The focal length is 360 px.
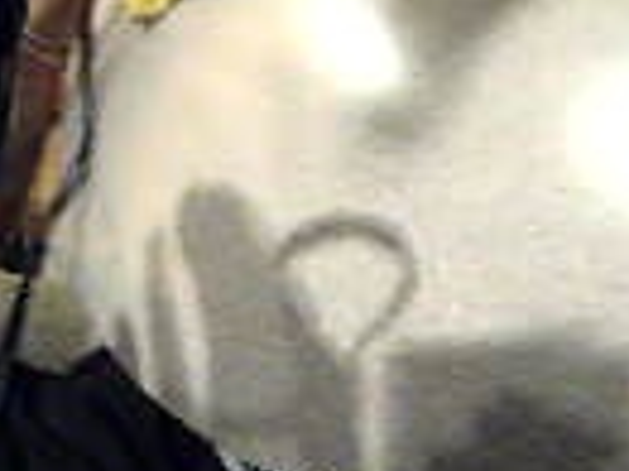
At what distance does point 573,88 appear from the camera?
0.058m

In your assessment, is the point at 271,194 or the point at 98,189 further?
the point at 98,189

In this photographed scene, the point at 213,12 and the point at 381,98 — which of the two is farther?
the point at 213,12

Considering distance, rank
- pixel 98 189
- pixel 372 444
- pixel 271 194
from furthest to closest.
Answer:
pixel 98 189 > pixel 271 194 > pixel 372 444

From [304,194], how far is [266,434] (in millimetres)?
68

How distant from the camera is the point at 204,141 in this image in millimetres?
138

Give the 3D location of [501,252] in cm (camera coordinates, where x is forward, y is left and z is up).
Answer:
(6.4, -3.6, -0.4)

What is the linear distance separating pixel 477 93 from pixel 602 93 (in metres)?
0.028

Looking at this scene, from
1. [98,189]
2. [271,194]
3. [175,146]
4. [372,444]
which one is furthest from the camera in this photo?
[98,189]

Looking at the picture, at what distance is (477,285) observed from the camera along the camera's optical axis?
0.219ft

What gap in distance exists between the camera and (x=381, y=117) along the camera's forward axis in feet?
0.288

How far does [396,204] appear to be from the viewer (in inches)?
3.20

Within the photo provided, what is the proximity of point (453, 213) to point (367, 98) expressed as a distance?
0.134 feet

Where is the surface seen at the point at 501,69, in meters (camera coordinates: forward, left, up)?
(0.068, -0.041, 0.037)

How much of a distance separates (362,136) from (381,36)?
3.1cm

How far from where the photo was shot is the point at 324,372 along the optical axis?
0.291 ft

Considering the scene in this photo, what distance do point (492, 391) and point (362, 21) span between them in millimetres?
104

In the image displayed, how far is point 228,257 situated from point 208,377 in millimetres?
39

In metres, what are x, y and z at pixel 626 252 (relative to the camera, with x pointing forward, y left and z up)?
(0.049, -0.054, -0.005)

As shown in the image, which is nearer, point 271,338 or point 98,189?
point 271,338

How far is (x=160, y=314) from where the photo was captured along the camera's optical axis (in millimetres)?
141

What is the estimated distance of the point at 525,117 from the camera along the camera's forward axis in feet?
0.210

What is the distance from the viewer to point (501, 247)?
64 millimetres
